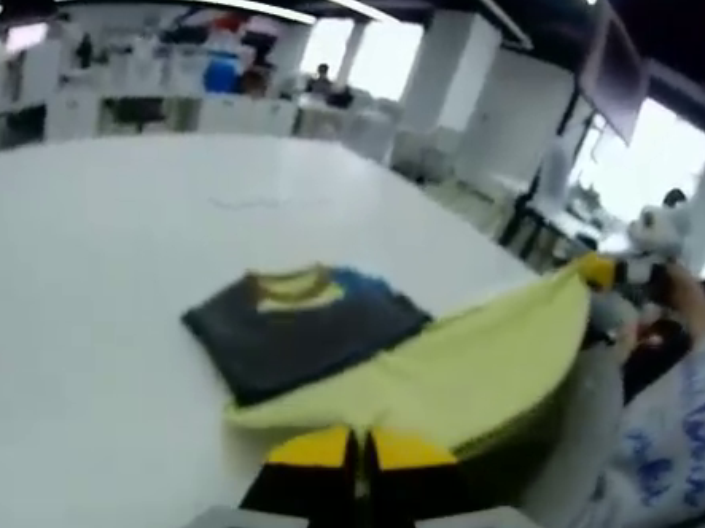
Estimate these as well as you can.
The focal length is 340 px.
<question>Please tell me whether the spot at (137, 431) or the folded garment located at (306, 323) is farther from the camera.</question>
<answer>The folded garment located at (306, 323)</answer>
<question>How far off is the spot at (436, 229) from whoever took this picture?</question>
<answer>0.885 meters</answer>
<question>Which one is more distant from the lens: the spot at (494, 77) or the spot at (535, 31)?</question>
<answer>The spot at (494, 77)</answer>
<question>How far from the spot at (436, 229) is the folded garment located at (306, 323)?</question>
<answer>0.581 meters</answer>
